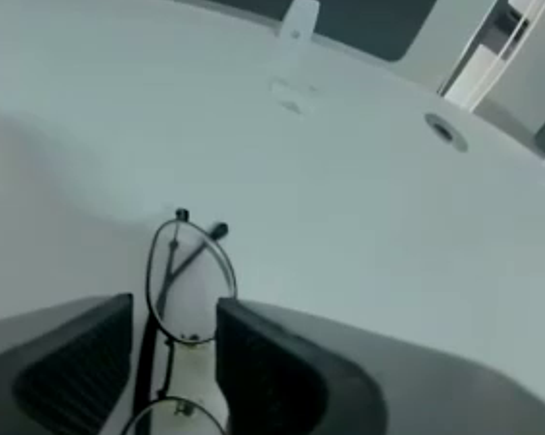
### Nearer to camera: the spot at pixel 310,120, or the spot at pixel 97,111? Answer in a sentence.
Between the spot at pixel 310,120 and the spot at pixel 97,111, the lens is nearest to the spot at pixel 97,111.

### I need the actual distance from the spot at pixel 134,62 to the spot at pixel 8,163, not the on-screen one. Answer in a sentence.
The vector from the spot at pixel 134,62 to the spot at pixel 8,163 has a length of 13.5 cm.

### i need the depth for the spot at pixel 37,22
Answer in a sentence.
Relative to the camera, the spot at pixel 37,22 sits at a depth of 17.6 cm.

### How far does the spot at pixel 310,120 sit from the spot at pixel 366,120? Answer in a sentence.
The spot at pixel 310,120 lies at a distance from the spot at pixel 366,120 of about 7.1 cm.

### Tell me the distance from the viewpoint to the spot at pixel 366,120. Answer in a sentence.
From where the picture was taken, the spot at pixel 366,120 is about 27.7 cm away.

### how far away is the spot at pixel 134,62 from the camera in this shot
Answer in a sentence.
The estimated depth of the spot at pixel 134,62 from the camera is 19.3 cm.

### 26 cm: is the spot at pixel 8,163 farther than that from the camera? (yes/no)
No

